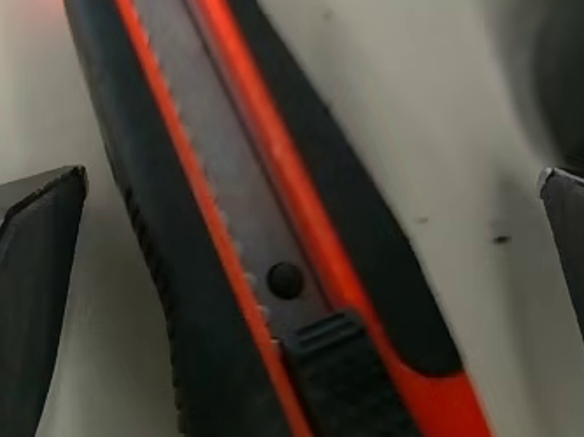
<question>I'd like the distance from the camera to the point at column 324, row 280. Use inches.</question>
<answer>3.6 in</answer>
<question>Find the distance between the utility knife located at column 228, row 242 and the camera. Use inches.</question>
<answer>3.5 in</answer>
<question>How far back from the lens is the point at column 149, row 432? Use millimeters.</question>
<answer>97 mm</answer>
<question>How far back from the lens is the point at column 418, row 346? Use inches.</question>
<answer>3.4 in</answer>
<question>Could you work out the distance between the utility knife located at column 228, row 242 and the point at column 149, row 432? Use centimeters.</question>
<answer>3.0 cm</answer>
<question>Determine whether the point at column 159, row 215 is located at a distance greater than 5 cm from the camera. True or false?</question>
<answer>True</answer>
